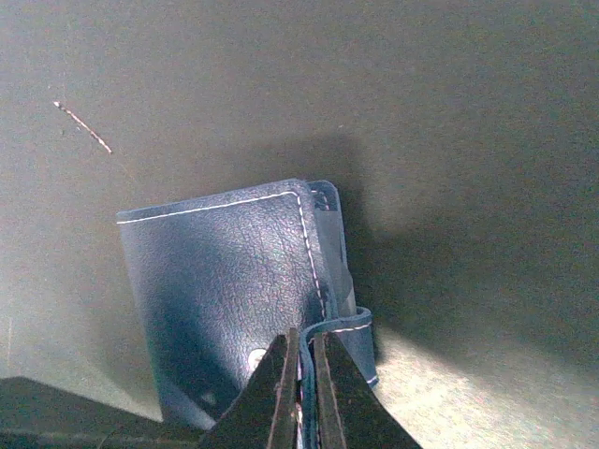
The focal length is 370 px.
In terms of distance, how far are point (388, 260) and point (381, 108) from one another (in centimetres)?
4.4

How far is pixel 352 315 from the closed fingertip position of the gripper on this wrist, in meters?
0.018

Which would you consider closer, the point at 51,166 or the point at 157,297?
the point at 157,297

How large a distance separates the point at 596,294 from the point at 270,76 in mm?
108

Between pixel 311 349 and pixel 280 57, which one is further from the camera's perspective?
pixel 280 57

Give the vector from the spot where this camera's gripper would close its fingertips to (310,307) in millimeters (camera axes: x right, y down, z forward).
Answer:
(2, -9, 14)

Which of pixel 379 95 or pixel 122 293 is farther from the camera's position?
pixel 122 293

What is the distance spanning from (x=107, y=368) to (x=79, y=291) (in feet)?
0.125

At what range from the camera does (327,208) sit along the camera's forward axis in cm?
10.9

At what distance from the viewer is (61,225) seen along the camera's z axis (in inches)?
6.74

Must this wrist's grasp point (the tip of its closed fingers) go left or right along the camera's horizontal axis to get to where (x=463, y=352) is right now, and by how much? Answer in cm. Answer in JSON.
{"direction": "right", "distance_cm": 4.5}

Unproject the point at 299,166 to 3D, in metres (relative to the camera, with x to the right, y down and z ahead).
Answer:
(0.001, -0.019, 0.117)

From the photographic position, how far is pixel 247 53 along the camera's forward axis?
12.0cm

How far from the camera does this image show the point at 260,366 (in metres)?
0.073

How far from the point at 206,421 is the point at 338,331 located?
0.231ft

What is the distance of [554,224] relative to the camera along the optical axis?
9.0 cm

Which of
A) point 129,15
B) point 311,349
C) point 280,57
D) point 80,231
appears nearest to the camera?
point 311,349

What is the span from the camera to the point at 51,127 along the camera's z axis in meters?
0.166

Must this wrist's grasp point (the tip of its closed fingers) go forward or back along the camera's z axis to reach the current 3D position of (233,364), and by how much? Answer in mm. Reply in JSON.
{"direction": "forward", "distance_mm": 27}

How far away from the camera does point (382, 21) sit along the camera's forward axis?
0.334ft

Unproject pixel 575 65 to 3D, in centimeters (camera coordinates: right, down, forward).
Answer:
(6.6, -3.8, 8.5)

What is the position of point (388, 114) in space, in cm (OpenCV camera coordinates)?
(2.6, -3.2, 10.4)

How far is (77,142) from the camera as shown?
0.524 feet

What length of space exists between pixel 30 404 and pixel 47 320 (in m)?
0.103

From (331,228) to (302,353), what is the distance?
0.123 feet

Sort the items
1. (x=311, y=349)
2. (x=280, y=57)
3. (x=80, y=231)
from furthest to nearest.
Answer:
(x=80, y=231)
(x=280, y=57)
(x=311, y=349)

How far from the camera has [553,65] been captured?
87 millimetres
